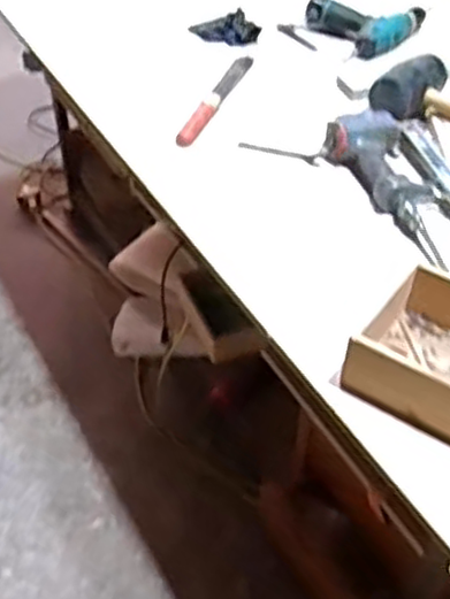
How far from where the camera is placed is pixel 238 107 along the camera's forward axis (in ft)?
4.350

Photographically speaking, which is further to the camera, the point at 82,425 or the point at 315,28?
the point at 82,425

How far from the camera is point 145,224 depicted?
1962 mm

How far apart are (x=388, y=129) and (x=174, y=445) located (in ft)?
2.774

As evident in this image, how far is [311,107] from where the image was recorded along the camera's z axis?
1.335 meters

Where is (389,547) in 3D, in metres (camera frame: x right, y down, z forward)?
(0.287, 0.434, 1.296)

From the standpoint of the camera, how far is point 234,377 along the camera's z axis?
167.6 centimetres

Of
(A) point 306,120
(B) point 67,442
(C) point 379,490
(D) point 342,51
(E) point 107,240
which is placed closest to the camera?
(C) point 379,490

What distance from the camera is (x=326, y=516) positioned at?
136.4cm

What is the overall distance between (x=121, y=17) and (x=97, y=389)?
0.819 meters

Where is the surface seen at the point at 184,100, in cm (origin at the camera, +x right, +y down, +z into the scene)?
(-7.0, -33.4, 133.5)

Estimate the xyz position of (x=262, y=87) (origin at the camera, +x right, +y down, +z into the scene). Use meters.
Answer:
(0.064, -0.361, 1.366)

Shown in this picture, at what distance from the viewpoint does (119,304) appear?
1.926m

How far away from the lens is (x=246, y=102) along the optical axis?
4.377 feet

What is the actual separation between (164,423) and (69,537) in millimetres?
336

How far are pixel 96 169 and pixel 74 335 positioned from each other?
0.474 m

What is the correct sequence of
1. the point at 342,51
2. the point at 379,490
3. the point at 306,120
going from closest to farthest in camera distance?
the point at 379,490, the point at 306,120, the point at 342,51

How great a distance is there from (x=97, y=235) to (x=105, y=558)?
879 mm

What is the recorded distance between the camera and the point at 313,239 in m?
1.128

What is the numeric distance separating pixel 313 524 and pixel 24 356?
0.908 metres

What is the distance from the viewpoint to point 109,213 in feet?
6.636

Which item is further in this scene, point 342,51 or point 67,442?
point 67,442
